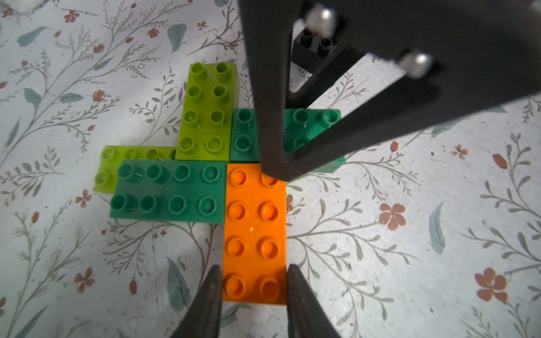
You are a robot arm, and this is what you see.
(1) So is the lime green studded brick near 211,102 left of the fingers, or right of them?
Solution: left
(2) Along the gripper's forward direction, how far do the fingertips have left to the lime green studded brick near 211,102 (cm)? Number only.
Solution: 5
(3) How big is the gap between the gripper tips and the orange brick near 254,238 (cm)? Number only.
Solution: 2
